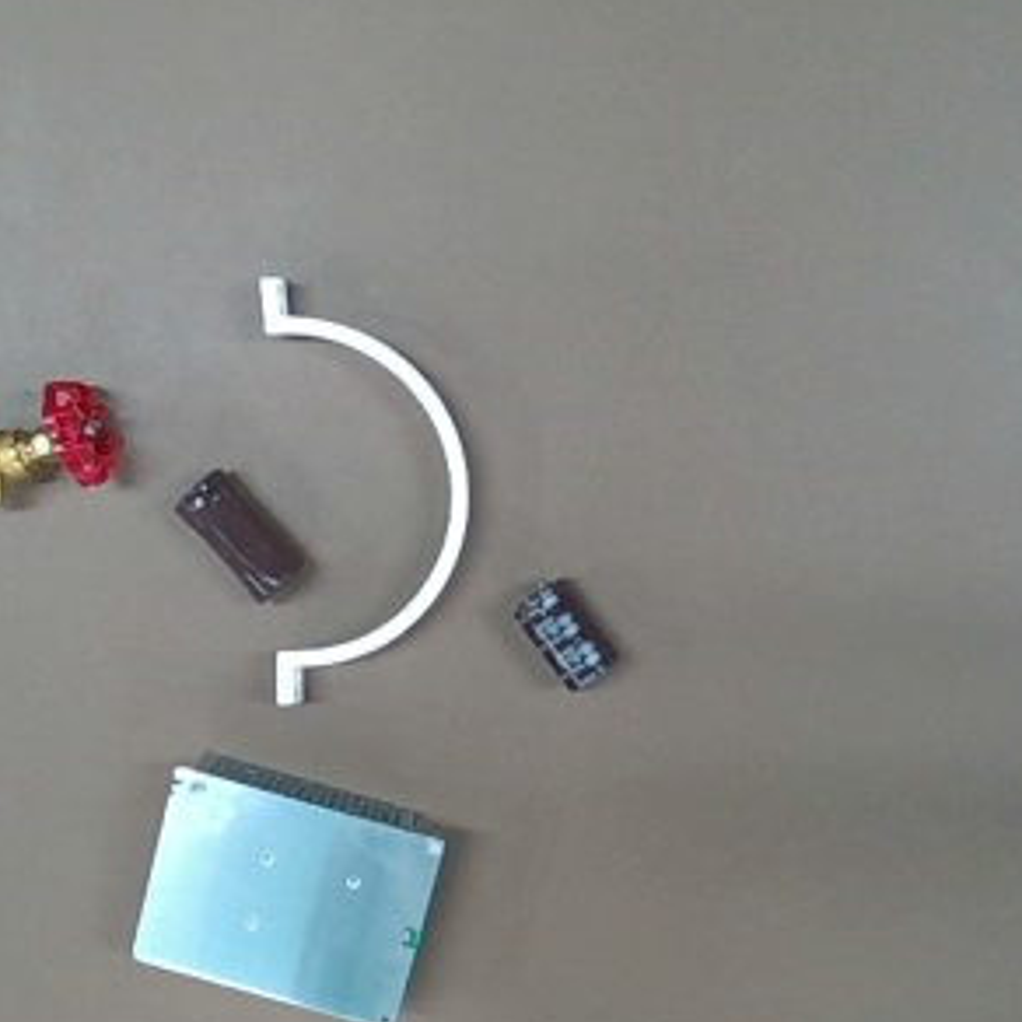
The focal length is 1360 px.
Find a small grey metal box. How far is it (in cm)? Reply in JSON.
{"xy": [292, 883], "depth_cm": 63.3}
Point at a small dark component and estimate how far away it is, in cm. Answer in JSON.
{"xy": [222, 509], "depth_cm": 63.6}
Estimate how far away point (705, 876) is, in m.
0.656
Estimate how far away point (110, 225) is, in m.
0.637
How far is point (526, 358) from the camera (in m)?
0.631
